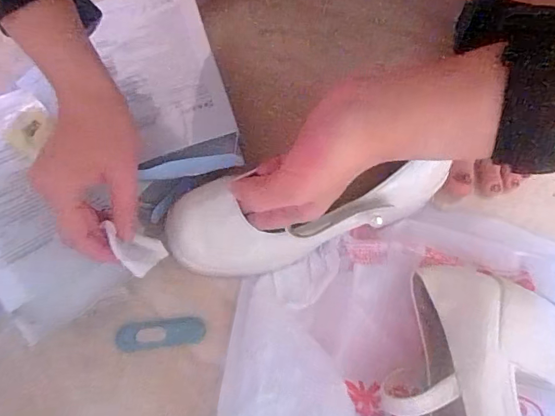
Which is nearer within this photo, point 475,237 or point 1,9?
point 1,9

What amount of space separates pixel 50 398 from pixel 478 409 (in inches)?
13.74

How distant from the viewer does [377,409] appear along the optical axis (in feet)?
1.063

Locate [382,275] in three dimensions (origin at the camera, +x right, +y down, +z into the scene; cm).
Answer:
(9.1, 5.9, 36.1)

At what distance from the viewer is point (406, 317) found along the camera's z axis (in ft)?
1.158

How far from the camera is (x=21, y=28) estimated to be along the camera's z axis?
0.862 ft

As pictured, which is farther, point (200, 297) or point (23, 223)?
point (200, 297)

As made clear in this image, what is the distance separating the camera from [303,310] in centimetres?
36.1

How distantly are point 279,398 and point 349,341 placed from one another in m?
0.073

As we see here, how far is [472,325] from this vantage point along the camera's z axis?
1.002 feet

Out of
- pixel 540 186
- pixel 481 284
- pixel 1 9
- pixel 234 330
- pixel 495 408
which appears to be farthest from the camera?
pixel 540 186

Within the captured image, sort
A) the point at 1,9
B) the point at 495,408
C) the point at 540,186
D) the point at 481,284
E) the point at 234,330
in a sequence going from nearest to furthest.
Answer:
the point at 1,9, the point at 495,408, the point at 481,284, the point at 234,330, the point at 540,186

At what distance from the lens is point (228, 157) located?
35.9 cm

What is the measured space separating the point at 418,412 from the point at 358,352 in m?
0.066

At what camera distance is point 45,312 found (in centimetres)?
32.7

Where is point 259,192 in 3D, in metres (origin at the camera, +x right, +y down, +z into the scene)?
(-0.011, -0.009, 0.254)

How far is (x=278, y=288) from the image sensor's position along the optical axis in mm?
374

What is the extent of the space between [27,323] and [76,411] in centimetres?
10.0

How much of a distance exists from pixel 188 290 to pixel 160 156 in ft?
0.416

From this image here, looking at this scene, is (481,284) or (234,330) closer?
(481,284)

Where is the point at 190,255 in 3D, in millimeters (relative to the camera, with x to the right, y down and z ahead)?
(-75, 41, 351)

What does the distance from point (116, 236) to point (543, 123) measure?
280 mm

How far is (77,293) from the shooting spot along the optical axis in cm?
34.2
